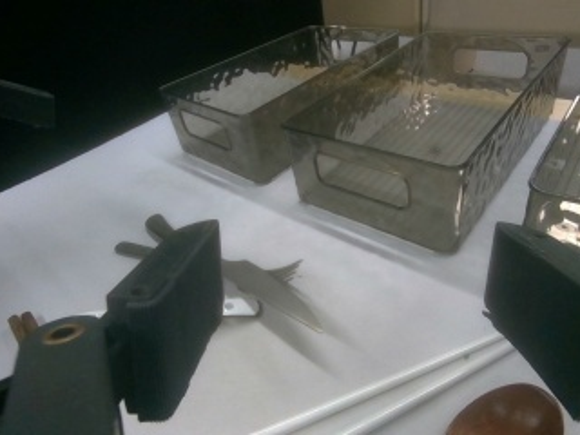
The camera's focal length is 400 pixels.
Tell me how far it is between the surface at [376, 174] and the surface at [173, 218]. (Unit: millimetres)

201

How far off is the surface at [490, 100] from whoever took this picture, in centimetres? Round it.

44

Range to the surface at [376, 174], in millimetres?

288

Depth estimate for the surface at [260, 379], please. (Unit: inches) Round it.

9

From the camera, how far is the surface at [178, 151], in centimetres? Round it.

49

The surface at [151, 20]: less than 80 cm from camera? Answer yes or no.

Yes.

